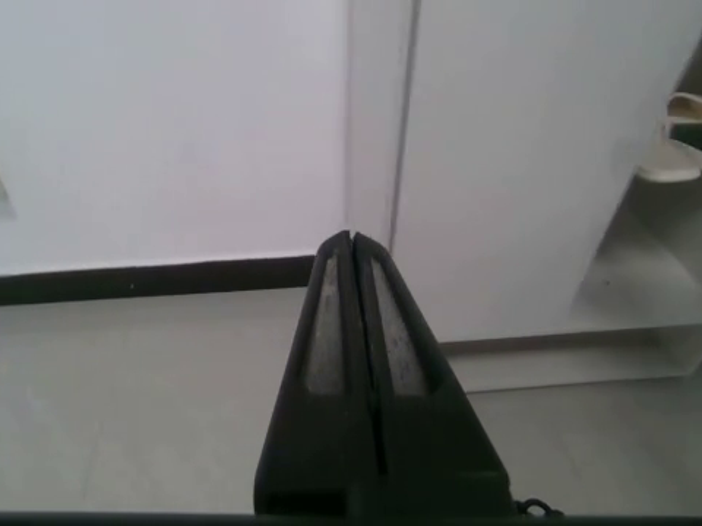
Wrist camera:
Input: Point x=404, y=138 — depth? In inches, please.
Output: around 14.7in
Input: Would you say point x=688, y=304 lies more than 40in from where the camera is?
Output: nope
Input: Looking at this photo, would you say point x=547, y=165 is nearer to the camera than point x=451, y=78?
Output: nope
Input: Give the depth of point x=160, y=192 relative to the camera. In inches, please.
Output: around 24.3in
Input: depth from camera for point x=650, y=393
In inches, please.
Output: around 26.8in
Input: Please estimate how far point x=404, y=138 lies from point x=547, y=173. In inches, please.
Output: around 5.4in
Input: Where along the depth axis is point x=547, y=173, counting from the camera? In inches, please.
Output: around 16.7in
